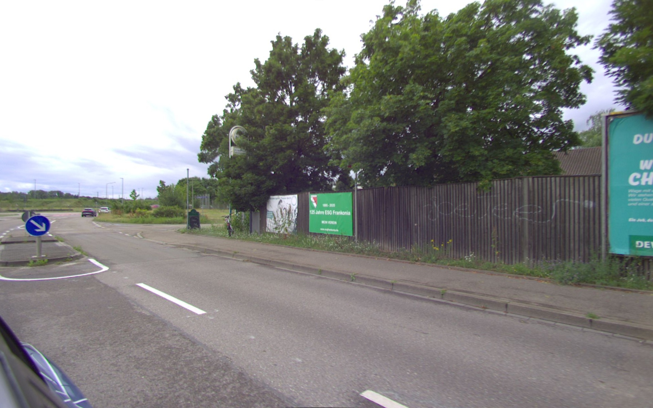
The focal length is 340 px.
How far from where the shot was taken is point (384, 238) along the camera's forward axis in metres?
10.6

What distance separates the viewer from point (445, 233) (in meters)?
8.96

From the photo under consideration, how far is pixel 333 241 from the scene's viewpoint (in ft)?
36.2

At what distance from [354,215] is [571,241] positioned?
20.4ft

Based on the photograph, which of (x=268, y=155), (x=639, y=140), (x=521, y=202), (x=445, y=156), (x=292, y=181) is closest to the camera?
(x=639, y=140)

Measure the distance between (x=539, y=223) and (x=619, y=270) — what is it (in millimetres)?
1567

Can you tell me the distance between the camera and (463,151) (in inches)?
323

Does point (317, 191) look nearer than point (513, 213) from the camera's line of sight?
No

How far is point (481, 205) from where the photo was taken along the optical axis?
323 inches

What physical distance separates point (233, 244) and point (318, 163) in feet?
17.5

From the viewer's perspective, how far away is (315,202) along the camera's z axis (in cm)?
1325

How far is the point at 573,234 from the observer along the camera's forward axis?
6.82 metres

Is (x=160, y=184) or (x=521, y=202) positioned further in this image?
(x=160, y=184)

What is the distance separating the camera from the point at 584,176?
22.0ft

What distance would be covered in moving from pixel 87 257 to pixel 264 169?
24.3 ft

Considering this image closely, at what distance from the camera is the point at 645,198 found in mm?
6016

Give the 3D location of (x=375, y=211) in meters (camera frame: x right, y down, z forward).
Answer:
(1.73, 0.27, 10.91)

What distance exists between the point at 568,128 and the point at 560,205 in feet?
14.6

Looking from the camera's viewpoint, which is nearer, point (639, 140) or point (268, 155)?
point (639, 140)

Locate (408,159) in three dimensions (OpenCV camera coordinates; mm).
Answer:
(2383, -1140, 9270)

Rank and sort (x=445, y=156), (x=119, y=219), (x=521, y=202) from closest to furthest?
(x=521, y=202) < (x=445, y=156) < (x=119, y=219)

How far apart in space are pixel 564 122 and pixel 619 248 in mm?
5170

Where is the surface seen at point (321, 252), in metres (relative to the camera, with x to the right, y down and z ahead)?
(0.01, 1.52, 10.70)
